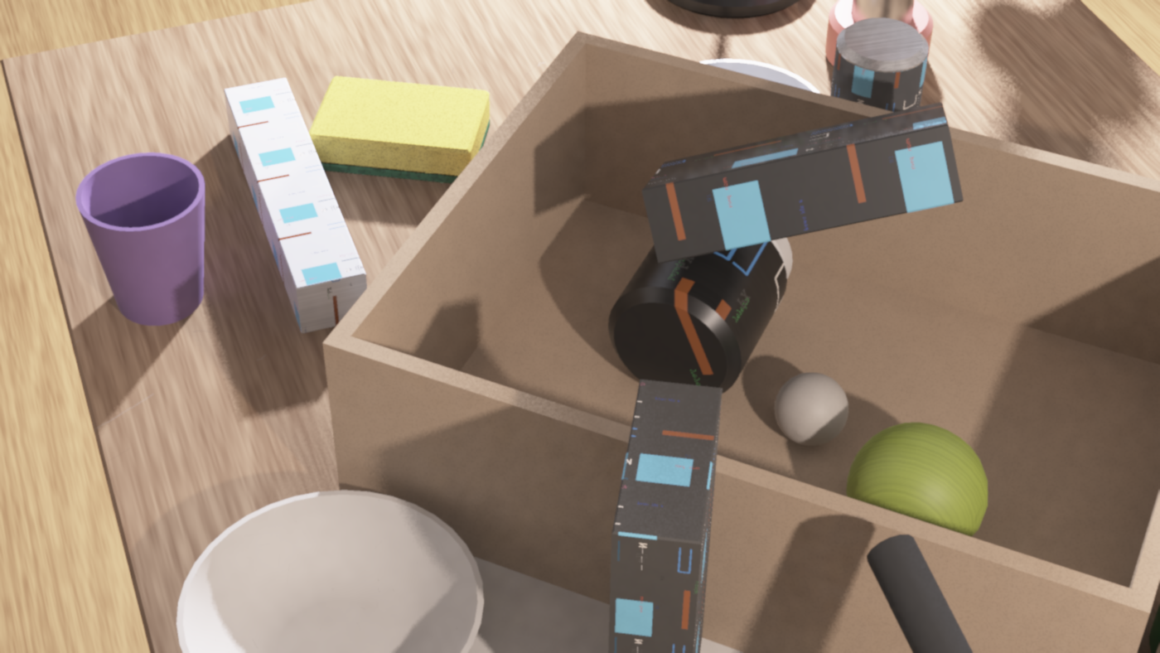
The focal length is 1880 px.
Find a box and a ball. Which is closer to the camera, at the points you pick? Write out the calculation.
Box: at (295, 204), depth: about 112.5 cm
Ball: at (811, 408), depth: about 99.8 cm
Comparison: 99.8 < 112.5
Answer: ball
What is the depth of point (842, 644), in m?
0.888
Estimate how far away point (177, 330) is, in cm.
109.4
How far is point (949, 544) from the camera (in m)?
0.819
